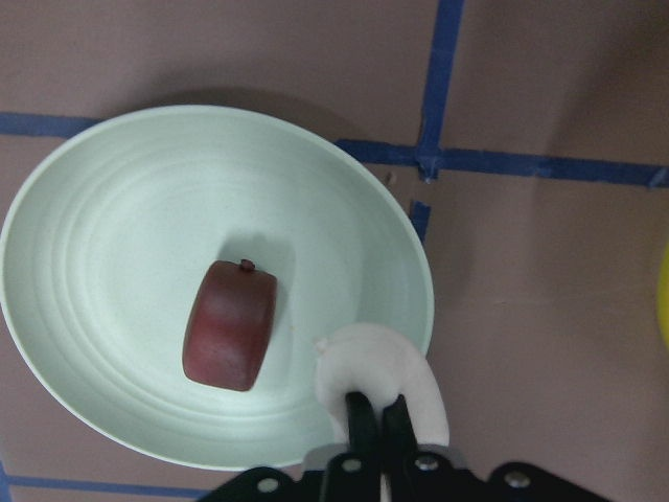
From where this photo was taken, how far away is the plate at [105, 240]? About 23 cm
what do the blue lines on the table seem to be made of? tape
For this image, determine the depth of the white bun at [382, 369]. About 16 cm
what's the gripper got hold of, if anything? a curved white object
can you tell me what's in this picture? a black gripper holds a curved white object over the edge of a pale green plate with a dark red toy-like item on it, on a brownish surface marked with blue tape, with a bit of something yellow at the right edge.
How far would I have to move to get from the surface at [129, 135] to the white bun at [382, 369] in a straight line? About 14 cm
